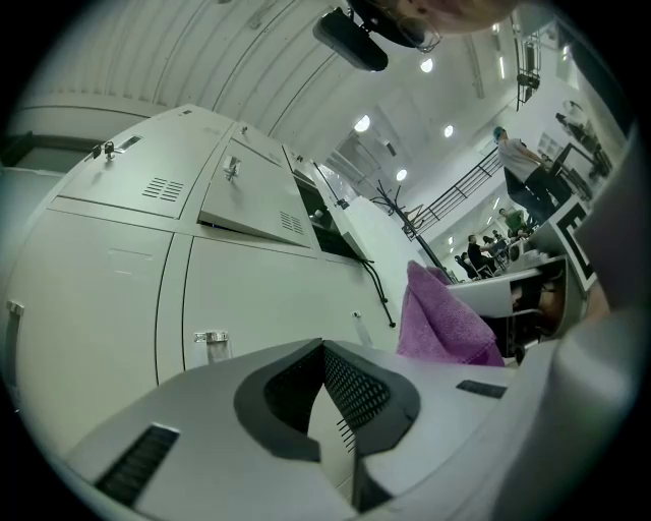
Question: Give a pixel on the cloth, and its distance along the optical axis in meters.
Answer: (437, 321), 0.098 m

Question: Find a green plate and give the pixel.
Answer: green plate not visible

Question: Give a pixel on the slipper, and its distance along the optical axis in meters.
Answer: slipper not visible

